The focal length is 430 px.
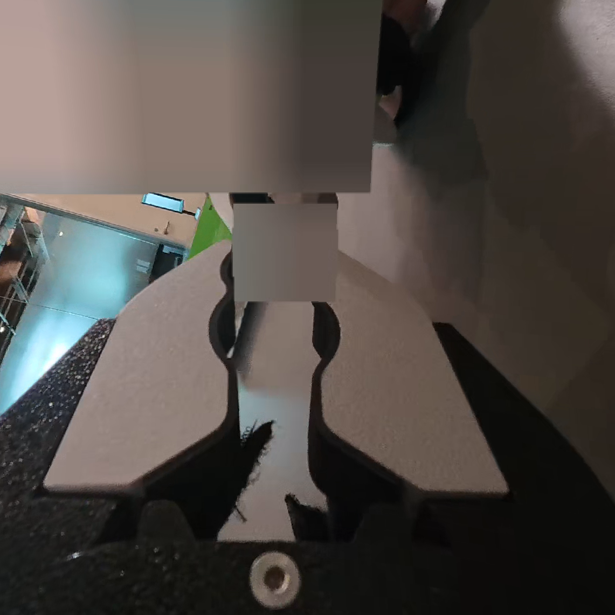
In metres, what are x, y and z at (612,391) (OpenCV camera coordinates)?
(0.066, 0.017, 0.103)

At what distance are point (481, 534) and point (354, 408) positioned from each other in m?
0.025

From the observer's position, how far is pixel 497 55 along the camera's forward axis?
0.551 feet

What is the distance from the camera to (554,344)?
11.8 centimetres

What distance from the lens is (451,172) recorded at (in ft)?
0.582

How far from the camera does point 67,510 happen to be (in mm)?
59

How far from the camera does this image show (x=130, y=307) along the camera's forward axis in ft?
0.312

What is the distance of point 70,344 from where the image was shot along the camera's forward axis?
3.680 meters

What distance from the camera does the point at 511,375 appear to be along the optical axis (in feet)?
0.420

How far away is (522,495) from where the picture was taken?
0.067 m

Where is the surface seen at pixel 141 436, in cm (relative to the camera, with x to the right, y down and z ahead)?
(-2.7, 2.0, 6.9)

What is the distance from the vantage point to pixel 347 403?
0.078 m

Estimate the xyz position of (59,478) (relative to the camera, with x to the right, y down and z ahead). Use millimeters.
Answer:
(-37, 25, 63)
